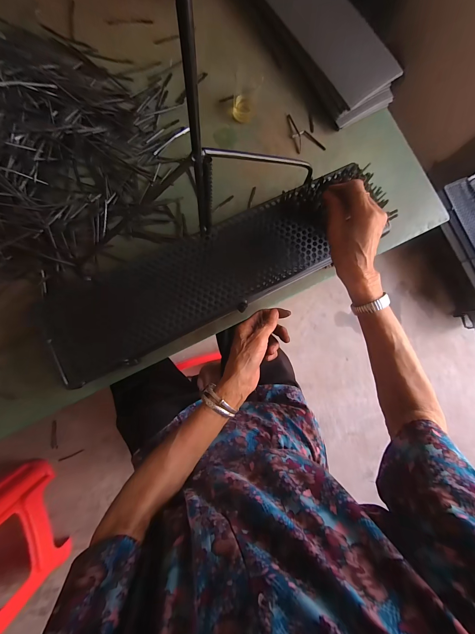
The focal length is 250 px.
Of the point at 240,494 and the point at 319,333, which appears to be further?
the point at 319,333

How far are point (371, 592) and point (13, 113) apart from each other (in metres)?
0.76

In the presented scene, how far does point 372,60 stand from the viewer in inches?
19.89

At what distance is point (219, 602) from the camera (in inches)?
7.05

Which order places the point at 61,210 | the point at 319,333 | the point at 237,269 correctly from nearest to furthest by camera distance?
the point at 237,269
the point at 61,210
the point at 319,333

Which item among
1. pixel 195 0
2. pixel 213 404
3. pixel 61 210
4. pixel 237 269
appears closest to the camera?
pixel 213 404

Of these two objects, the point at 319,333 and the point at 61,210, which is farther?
the point at 319,333

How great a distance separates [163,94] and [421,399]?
74.1 cm

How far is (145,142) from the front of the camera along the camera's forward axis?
0.51m

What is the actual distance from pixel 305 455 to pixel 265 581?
0.24 m

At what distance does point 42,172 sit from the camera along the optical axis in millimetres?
475

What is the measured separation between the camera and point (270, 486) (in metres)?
0.30

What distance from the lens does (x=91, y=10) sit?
1.727 ft

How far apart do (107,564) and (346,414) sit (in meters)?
1.08

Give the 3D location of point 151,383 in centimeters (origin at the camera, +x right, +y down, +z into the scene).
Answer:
(-19.0, 14.7, 54.9)

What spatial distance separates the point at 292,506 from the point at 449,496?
14.3cm

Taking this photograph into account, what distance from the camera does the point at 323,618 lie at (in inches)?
6.12

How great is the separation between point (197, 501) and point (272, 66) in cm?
81.9

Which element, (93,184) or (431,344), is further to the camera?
(431,344)

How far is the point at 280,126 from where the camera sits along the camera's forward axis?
1.784ft

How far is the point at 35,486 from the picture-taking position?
0.90 metres

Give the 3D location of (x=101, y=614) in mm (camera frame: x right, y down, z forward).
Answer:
(-114, 248, 207)

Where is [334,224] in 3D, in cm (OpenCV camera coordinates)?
(13.3, -12.7, 34.1)
